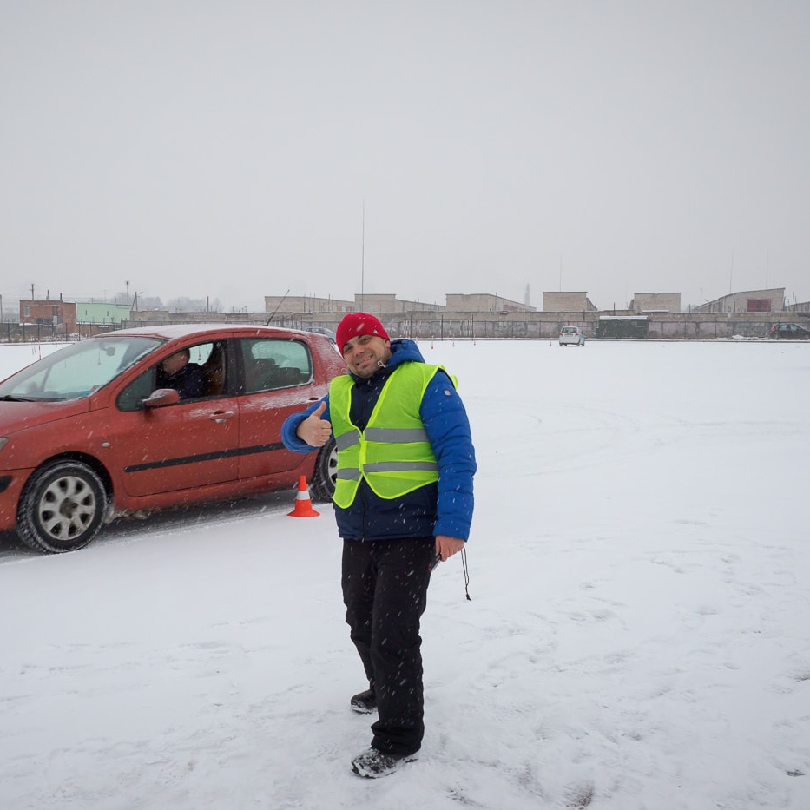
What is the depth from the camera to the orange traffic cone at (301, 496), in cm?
689.5
